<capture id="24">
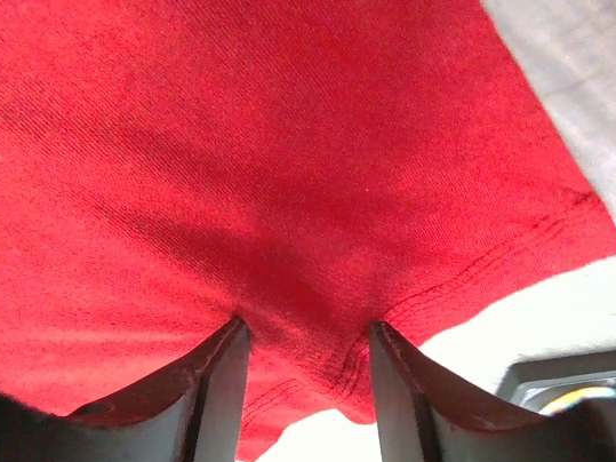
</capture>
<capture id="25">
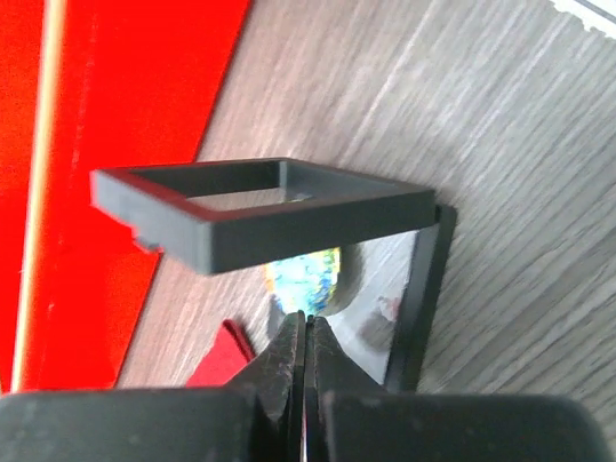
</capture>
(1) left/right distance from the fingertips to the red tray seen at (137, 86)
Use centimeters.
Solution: 7.0 centimetres left
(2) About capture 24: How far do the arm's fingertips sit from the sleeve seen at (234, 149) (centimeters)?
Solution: 6.8 centimetres
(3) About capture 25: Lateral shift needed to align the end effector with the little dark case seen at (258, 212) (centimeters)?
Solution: 0.9 centimetres left
